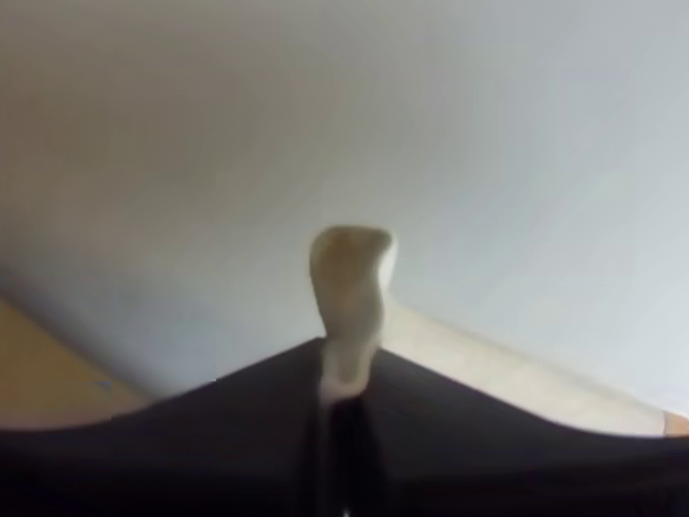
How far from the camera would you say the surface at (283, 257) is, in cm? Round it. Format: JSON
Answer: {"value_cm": 68}
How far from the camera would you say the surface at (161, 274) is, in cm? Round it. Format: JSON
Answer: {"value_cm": 68}
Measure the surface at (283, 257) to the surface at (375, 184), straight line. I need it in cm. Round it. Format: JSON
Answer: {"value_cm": 14}
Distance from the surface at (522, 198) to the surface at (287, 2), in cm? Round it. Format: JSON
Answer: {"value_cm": 37}
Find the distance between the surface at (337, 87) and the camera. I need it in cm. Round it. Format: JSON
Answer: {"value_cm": 62}
